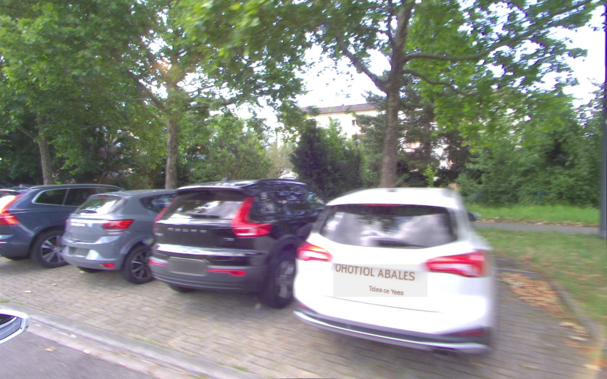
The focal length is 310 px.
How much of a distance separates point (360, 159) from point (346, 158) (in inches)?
121

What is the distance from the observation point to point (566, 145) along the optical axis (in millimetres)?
18914

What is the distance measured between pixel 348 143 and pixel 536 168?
10.3 meters

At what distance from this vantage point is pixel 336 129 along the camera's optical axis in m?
19.7

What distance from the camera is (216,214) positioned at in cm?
363

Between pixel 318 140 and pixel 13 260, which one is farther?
pixel 318 140

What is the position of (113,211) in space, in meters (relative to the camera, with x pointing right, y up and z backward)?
(-3.01, -0.25, -4.91)

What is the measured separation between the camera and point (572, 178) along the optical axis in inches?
643

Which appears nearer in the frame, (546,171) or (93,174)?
(546,171)

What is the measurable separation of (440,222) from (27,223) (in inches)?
285

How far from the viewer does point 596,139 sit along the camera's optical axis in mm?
15844

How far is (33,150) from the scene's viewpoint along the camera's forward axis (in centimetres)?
2526

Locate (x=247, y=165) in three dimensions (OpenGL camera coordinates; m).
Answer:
(-4.14, 2.07, -22.67)

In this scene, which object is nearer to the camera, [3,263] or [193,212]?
[193,212]

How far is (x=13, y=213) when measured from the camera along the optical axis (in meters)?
5.78

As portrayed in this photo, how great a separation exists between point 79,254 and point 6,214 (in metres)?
2.07

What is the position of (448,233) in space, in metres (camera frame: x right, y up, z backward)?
(1.17, -0.30, -2.51)

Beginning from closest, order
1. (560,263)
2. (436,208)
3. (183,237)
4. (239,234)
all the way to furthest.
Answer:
(436,208) → (239,234) → (183,237) → (560,263)

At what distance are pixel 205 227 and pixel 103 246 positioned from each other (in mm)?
2297

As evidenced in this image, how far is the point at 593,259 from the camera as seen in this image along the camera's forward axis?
18.6 feet

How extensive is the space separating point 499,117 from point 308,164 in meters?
8.49

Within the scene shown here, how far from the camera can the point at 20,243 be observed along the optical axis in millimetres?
5847

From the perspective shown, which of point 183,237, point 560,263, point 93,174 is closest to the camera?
point 183,237
